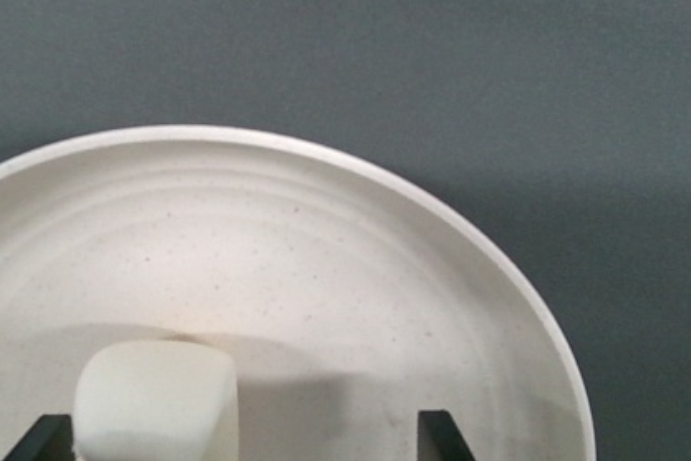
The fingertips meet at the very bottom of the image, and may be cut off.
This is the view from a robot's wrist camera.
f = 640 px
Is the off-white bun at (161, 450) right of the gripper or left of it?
Left.
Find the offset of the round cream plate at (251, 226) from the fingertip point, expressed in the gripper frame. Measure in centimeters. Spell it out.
Right by zero centimetres, up by six centimetres and forward by zero centimetres.
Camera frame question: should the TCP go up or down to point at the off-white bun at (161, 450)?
Up.
